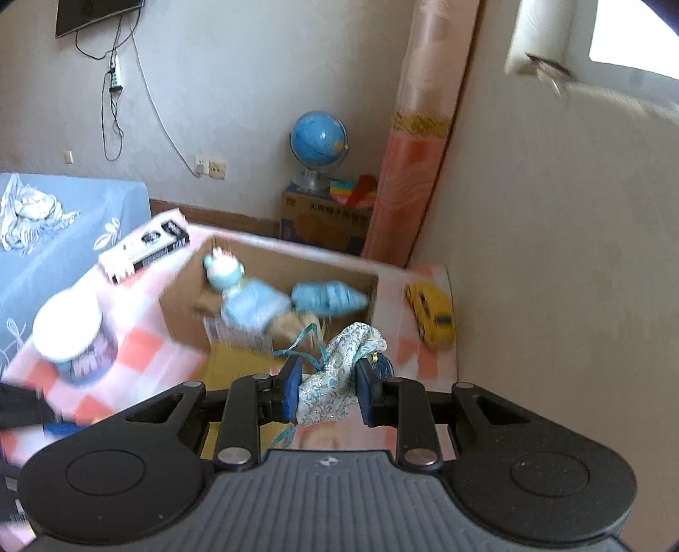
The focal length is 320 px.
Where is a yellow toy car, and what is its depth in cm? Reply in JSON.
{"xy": [432, 307], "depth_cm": 40.5}
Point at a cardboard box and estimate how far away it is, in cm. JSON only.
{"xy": [312, 219], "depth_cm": 110.7}
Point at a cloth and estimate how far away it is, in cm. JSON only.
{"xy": [329, 392], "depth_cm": 13.0}
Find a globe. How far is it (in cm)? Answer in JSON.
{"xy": [319, 146], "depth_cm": 97.3}
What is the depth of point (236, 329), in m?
0.30
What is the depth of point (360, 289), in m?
0.40
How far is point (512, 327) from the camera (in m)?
0.27
